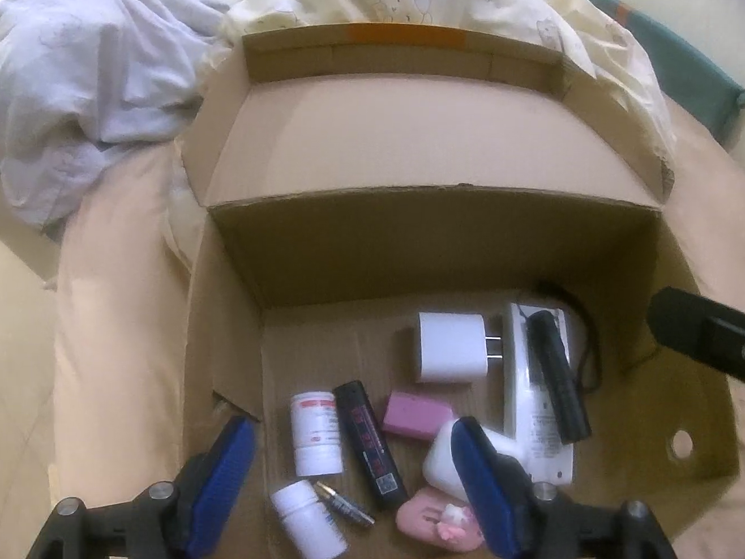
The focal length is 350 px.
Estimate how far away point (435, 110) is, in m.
0.195
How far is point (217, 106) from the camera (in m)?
0.168
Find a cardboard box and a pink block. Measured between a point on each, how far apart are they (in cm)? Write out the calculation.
Cardboard box: pixel (361, 202), depth ~ 15.5 cm
Pink block: pixel (414, 417), depth ~ 19.8 cm
Offset across the image ~ 11.5 cm
Depth offset = 19.8 - 15.5 = 4.3 cm
Straight-line distance = sqrt(offset across the image**2 + depth offset**2) = sqrt(11.5**2 + 4.3**2) = 12.3 cm
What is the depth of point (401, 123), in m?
0.183
